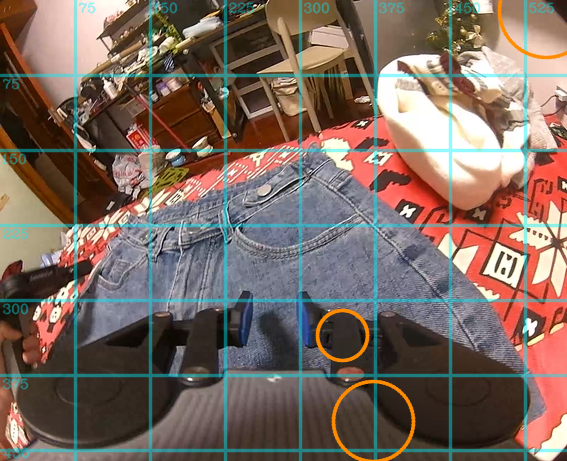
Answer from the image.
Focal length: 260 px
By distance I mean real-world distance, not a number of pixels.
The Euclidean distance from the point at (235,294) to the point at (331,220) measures 103 mm.
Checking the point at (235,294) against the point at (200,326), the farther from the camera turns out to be the point at (235,294).
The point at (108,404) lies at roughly 38 mm from the camera.
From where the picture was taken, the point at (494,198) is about 172 mm away.
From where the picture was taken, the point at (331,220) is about 224 mm away.
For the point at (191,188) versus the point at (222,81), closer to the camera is the point at (191,188).
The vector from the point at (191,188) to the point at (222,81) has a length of 1516 mm.
